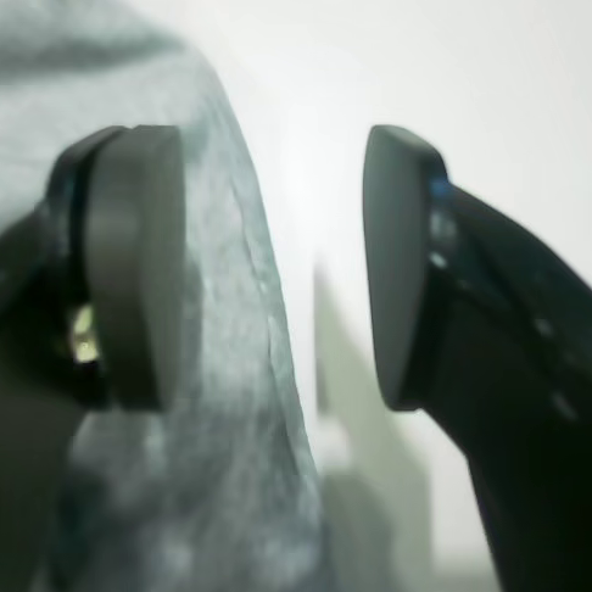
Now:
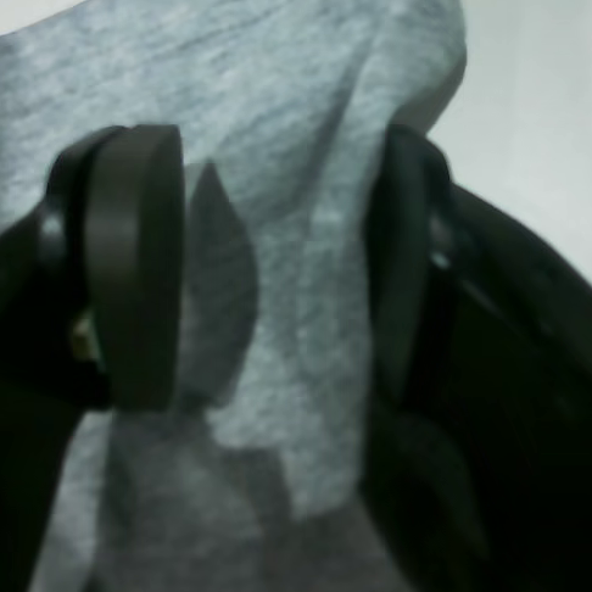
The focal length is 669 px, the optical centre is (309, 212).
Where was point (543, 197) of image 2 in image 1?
out of view
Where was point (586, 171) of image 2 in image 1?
out of view
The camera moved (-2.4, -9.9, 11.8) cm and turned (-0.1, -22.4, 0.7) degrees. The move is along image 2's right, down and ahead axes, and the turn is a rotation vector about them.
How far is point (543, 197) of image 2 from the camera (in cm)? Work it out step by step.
Same point in image 1: out of view, so can't triangulate
Estimated depth ≈ 9.9 cm
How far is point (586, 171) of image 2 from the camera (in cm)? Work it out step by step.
Same point in image 1: out of view, so can't triangulate
Estimated depth ≈ 9.7 cm
